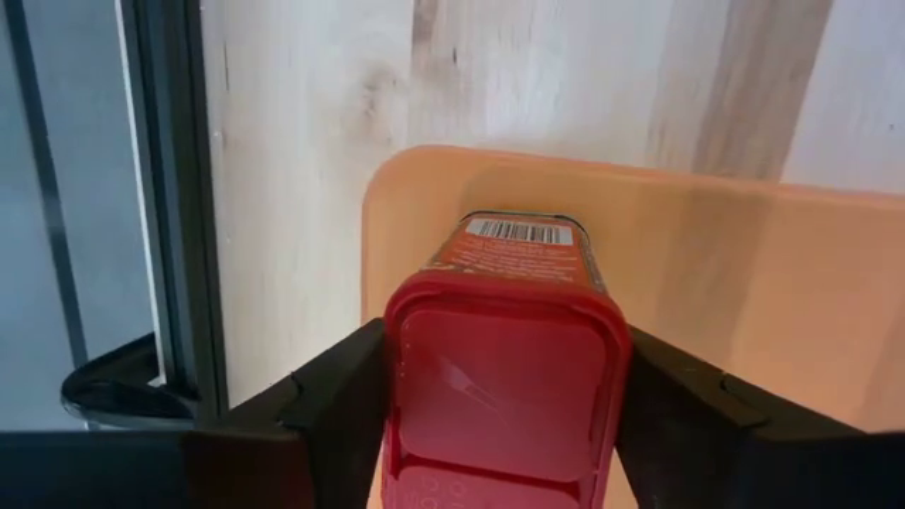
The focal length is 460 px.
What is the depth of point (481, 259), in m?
0.098
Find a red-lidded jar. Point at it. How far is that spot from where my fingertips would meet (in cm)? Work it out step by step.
Where the fingertips would meet: at (497, 339), depth ≈ 11.0 cm
Red-lidded jar: at (511, 344), depth ≈ 8.2 cm
Forward = object depth − fingertip depth = 8.2 − 11.0 = -2.8 cm
Right of the fingertips ≈ 0.0 cm
Down from the fingertips ≈ -0.4 cm
Distance = √(forward² + right² + down²) = √((-2.8)² + 0.0² + (-0.4)²) = 2.8 cm
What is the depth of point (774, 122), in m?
0.144
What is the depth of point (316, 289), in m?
0.210
